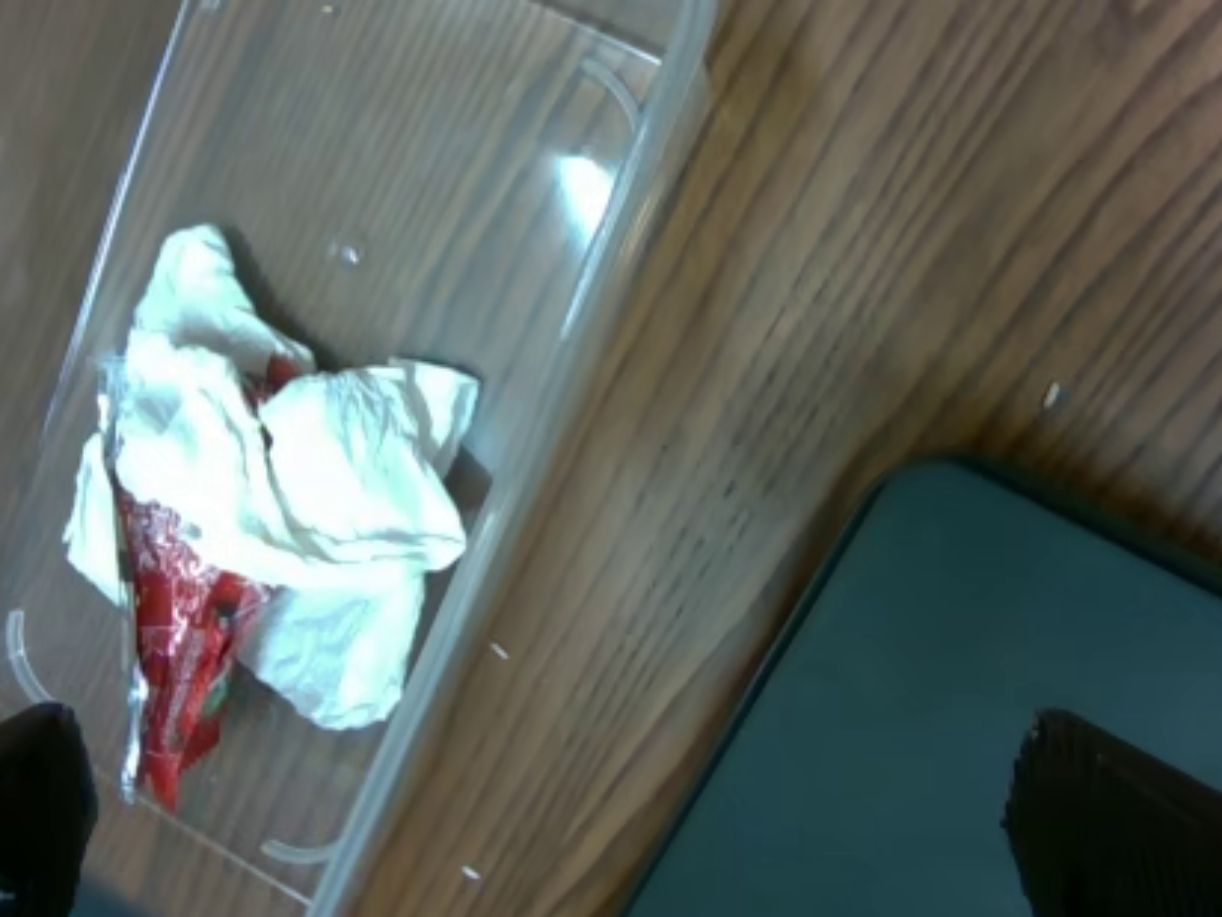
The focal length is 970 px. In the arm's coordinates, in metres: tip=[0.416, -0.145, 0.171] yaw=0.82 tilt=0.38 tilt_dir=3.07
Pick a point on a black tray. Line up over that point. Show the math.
Black tray: at (912, 692)
Where the gripper would land: (708, 448)
Error right in the picture ≈ 0.057 m
Error up in the picture ≈ -0.062 m
Picture right, in the arm's axes = (cos(yaw), sin(yaw)) = (cos(0.82), sin(0.82)) = (0.682, 0.731)
Picture up, in the arm's axes = (-sin(yaw), cos(yaw)) = (-0.731, 0.682)
Move = error right × picture right + error up × picture up = 0.057 × (0.682, 0.731) + (-0.062) × (-0.731, 0.682) = (0.084, -0.001) m
Goal = tip + move = (0.416, -0.145) + (0.084, -0.001) = (0.500, -0.146) m
Length of the move = √(0.084² + (-0.001)²) = 0.084 m
Lined up before moving (within 0.02 m)? 0.084 ≥ 0.02, so no
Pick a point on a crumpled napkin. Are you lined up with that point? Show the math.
Crumpled napkin: at (304, 511)
Where the gripper would land: (708, 448)
Error right in the picture ≈ -0.106 m
Error up in the picture ≈ -0.017 m
Picture right, in the arm's axes = (cos(yaw), sin(yaw)) = (cos(0.82), sin(0.82)) = (0.682, 0.731)
Picture up, in the arm's axes = (-sin(yaw), cos(yaw)) = (-0.731, 0.682)
Move = error right × picture right + error up × picture up = -0.106 × (0.682, 0.731) + (-0.017) × (-0.731, 0.682) = (-0.060, -0.089) m
Goal = tip + move = (0.416, -0.145) + (-0.060, -0.089) = (0.356, -0.234) m
Length of the move = √((-0.060)² + (-0.089)²) = 0.107 m
Lined up (within 0.02 m)? 0.107 ≥ 0.02, so no
